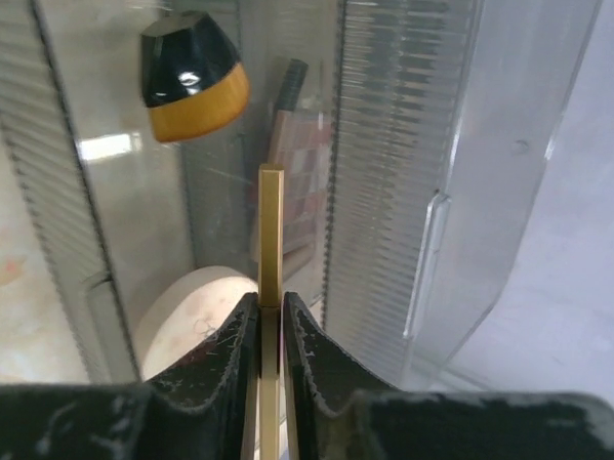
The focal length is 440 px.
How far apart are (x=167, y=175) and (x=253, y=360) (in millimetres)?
175

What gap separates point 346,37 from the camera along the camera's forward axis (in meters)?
0.164

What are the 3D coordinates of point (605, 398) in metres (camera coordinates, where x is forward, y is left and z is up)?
(0.591, -0.389, -0.220)

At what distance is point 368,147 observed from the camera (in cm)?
17.6

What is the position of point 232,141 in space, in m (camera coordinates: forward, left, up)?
(0.294, 0.050, 0.059)

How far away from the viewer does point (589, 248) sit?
0.507 meters

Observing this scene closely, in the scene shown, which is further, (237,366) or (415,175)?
(415,175)

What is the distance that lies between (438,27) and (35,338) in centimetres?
23.3

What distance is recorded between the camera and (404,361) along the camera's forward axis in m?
0.215

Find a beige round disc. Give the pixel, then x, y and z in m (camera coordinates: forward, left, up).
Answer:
(187,318), at (0.208, 0.058, -0.042)

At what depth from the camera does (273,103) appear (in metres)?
0.312

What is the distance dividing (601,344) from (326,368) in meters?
0.605

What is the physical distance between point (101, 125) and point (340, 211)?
0.414ft

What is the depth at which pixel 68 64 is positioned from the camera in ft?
0.633

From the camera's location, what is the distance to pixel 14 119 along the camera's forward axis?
0.122m

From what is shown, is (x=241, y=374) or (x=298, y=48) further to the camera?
(x=298, y=48)

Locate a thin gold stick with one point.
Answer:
[270,230]

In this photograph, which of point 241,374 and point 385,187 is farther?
point 385,187

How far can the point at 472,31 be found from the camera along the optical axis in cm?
13.9

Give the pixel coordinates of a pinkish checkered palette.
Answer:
(304, 143)
